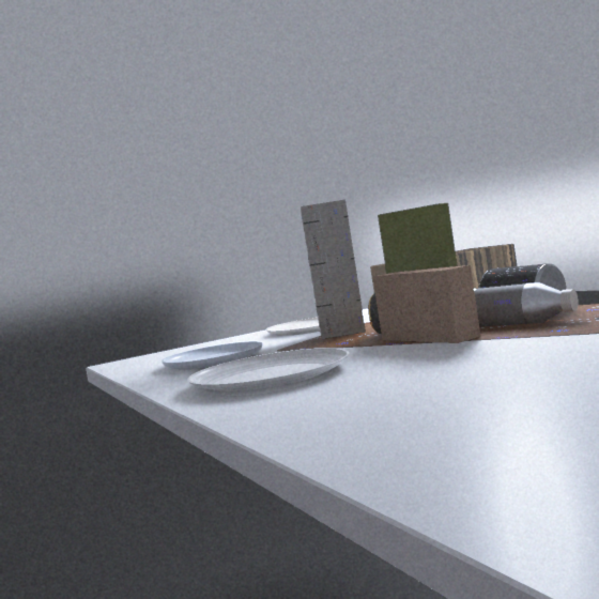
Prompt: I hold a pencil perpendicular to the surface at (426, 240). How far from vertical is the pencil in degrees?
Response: 90 deg

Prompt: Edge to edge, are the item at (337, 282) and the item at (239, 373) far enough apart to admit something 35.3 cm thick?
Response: no

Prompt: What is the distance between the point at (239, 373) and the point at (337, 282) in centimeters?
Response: 29.4 cm

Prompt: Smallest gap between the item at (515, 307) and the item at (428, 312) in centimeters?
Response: 4.3 cm

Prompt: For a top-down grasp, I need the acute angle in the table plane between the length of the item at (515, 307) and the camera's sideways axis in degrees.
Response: 39 deg

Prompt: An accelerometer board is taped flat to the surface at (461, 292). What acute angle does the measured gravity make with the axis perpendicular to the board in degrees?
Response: 90 deg

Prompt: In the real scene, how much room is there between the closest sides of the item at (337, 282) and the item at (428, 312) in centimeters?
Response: 11.7 cm

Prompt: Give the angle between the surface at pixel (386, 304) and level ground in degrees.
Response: 90 deg

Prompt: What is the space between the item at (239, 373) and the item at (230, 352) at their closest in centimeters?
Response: 7.7 cm

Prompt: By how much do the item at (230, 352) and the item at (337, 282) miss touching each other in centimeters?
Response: 10.2 cm

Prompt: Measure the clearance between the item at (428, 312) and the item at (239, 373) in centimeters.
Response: 11.9 cm

